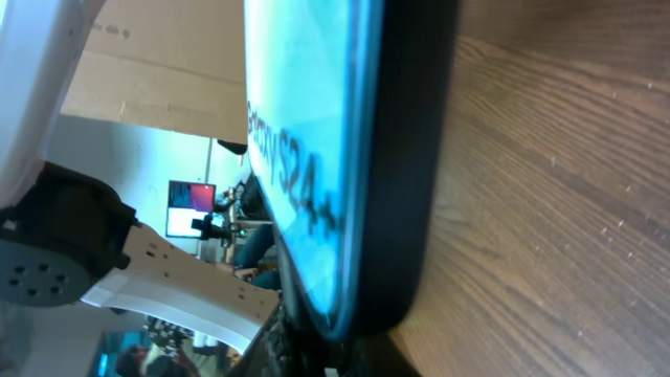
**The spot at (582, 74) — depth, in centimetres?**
25.1 cm.

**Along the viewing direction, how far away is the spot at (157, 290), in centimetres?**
29.5 cm.

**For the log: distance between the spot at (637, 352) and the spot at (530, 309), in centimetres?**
7.0 cm.

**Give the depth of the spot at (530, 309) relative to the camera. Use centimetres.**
26.7 cm.

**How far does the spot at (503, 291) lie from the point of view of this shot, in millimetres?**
293 mm.

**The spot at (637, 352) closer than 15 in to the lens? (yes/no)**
Yes.

